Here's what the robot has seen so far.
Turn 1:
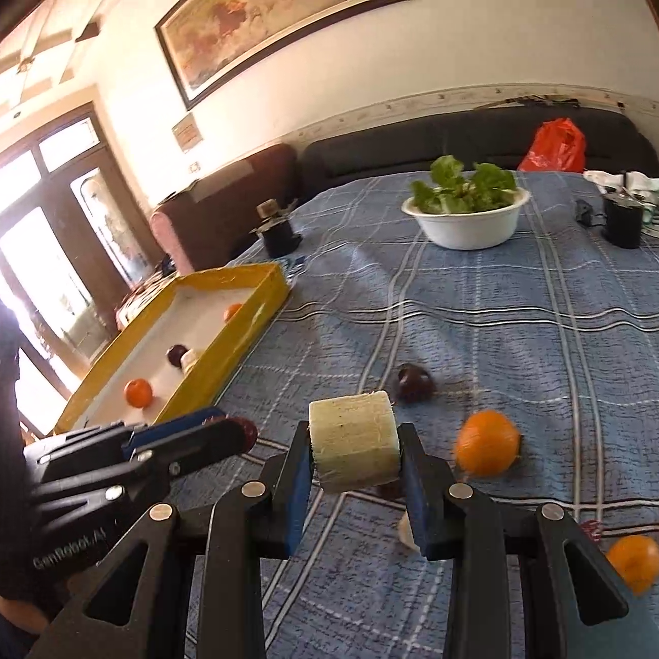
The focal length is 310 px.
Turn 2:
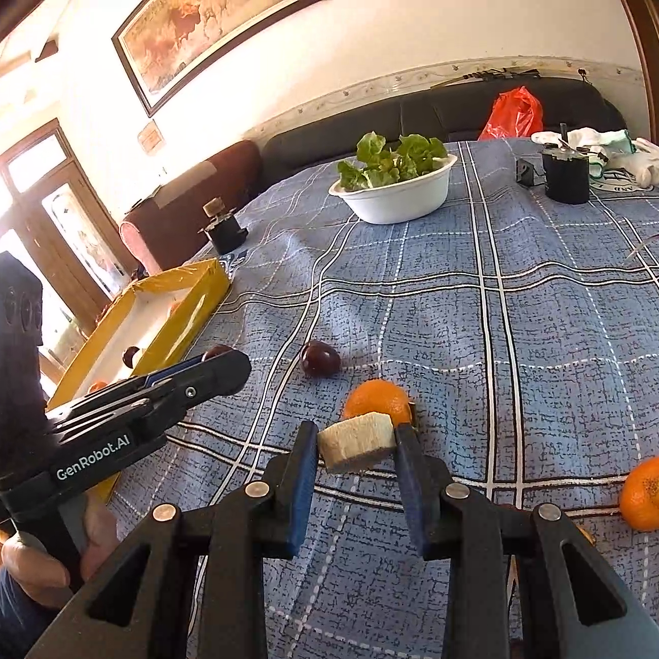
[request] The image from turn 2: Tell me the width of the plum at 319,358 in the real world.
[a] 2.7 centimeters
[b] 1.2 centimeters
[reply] [a]
